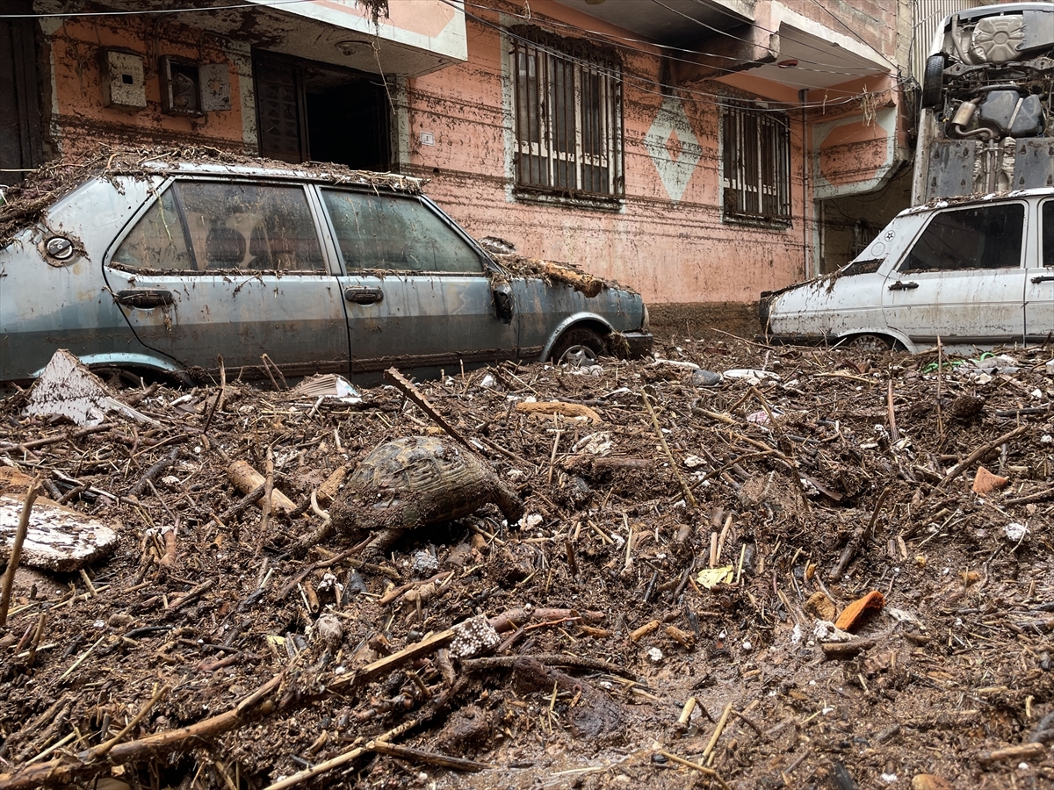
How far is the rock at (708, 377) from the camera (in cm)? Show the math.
Endpoints: (691, 377), (722, 379)
Actual size ~ 20.8 cm
Size in the image = sqrt((722 - 691)**2 + (379 - 377)**2) = 31 px
Focal length ~ 760 px
Depth = focal length * actual size / size in the image = 760 * 20.8 / 31 = 509.9 cm
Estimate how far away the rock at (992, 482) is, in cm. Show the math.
Endpoints: (976, 473), (1007, 486)
Actual size ~ 14.3 cm
Size in the image = sqrt((1007 - 976)**2 + (486 - 473)**2) = 34 px
Depth = focal length * actual size / size in the image = 760 * 14.3 / 34 = 319.6 cm
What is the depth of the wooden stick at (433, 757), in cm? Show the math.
Endpoints: (367, 744), (486, 769)
Actual size ~ 28.9 cm
Size in the image = sqrt((486 - 367)**2 + (769 - 744)**2) = 122 px
Depth = focal length * actual size / size in the image = 760 * 28.9 / 122 = 180.0 cm
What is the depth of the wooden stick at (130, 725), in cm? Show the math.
Endpoints: (93, 754), (168, 689)
Actual size ~ 23.8 cm
Size in the image = sqrt((168 - 93)**2 + (754 - 689)**2) = 99 px
Depth = focal length * actual size / size in the image = 760 * 23.8 / 99 = 182.7 cm
